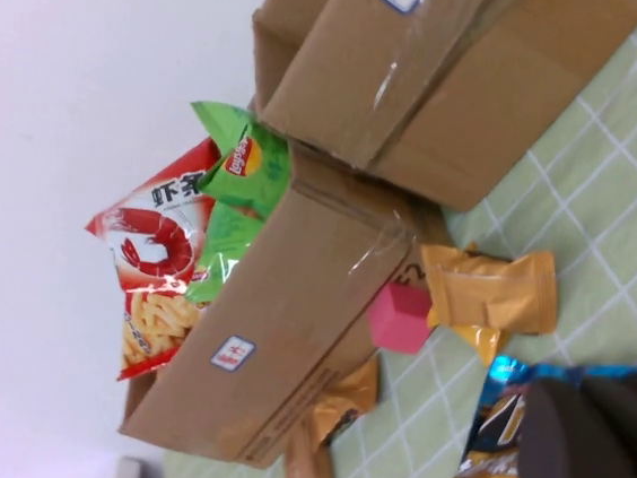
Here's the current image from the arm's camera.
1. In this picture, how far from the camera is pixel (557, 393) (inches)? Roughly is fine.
It's roughly 4 inches from the lens.
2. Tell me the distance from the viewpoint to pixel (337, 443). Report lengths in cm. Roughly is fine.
Approximately 58 centimetres.
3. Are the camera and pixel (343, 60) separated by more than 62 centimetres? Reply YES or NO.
NO
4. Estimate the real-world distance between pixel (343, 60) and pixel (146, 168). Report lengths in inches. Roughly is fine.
Somewhere around 13 inches.
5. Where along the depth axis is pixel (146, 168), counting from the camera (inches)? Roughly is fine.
Its depth is about 28 inches.
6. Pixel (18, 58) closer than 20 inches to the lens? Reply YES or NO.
NO
